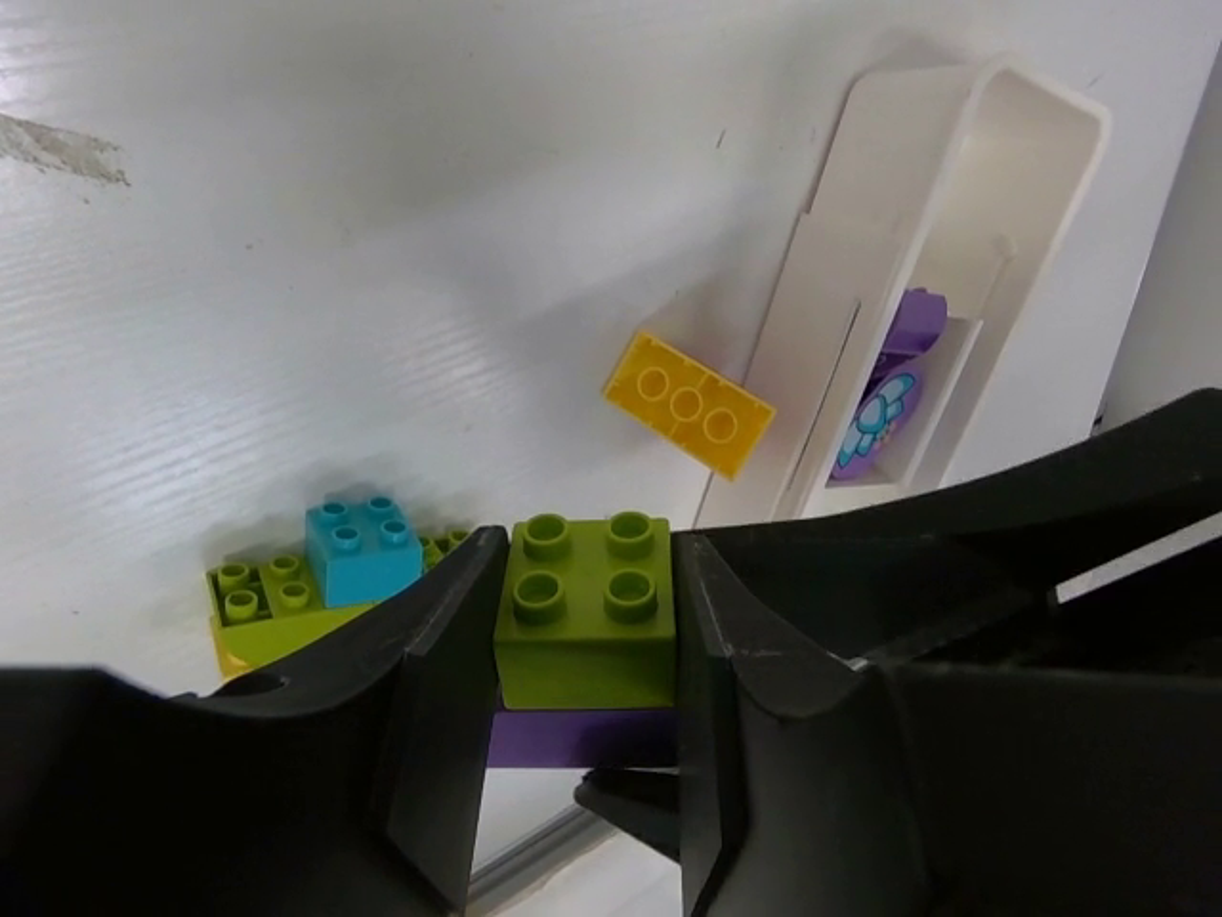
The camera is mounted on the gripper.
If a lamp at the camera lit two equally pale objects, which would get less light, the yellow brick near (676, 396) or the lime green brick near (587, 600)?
the yellow brick

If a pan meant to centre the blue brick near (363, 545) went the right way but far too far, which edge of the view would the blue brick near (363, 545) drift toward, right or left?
right

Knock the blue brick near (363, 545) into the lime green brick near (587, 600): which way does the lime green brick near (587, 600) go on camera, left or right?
right

